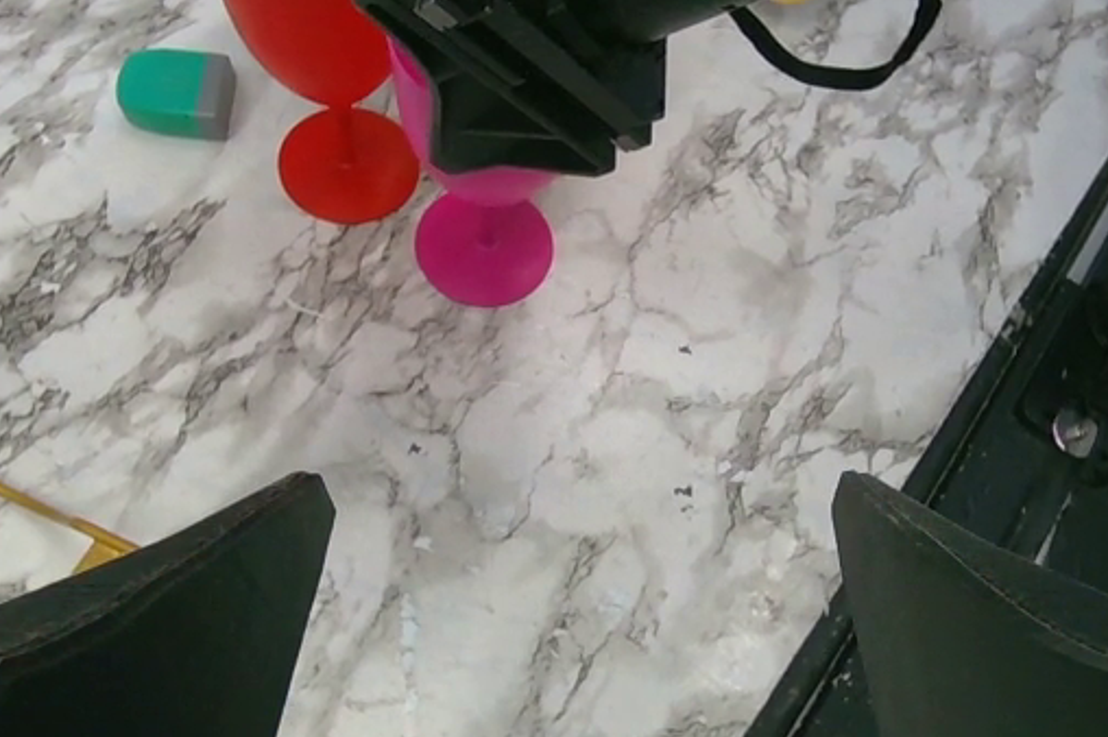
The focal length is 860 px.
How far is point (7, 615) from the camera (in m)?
0.085
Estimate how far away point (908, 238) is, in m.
0.526
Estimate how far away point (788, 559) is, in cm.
44.1
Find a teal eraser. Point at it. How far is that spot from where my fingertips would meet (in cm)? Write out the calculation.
Where the fingertips would meet: pixel (581, 494), depth ≈ 14.9 cm
Teal eraser: pixel (177, 90), depth ≈ 44.3 cm
Ahead = object depth - fingertip depth = 44.3 - 14.9 = 29.4 cm
Right of the fingertips ≈ -22.5 cm
Down from the fingertips ≈ -17.3 cm
Straight-line distance = √(ahead² + right² + down²) = √(29.4² + (-22.5)² + (-17.3)²) = 40.9 cm
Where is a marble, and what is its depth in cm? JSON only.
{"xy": [581, 572], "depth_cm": 41.8}
